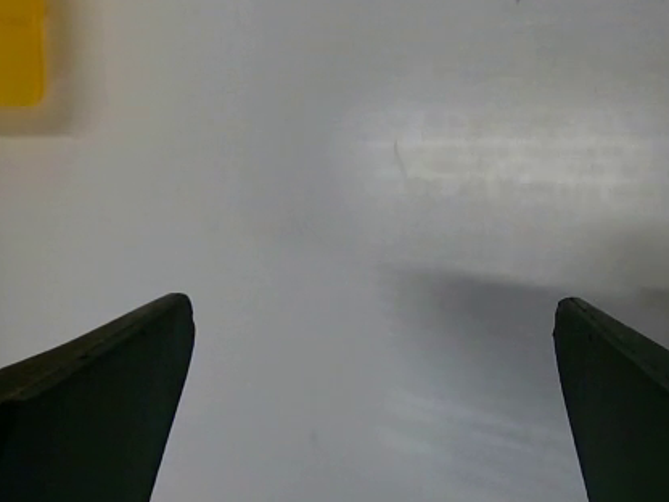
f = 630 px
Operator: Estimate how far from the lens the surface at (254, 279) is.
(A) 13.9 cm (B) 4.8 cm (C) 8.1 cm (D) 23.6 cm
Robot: (D) 23.6 cm
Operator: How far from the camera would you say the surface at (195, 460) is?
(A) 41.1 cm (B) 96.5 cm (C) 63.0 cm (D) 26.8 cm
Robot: (D) 26.8 cm
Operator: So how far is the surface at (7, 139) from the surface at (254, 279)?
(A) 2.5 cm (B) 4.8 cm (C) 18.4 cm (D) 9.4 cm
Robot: (C) 18.4 cm
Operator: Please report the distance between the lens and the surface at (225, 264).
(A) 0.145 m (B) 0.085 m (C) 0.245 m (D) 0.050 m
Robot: (C) 0.245 m
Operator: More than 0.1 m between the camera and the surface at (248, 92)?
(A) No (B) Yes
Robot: (B) Yes
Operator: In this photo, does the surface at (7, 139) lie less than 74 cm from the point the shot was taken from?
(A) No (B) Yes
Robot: (B) Yes
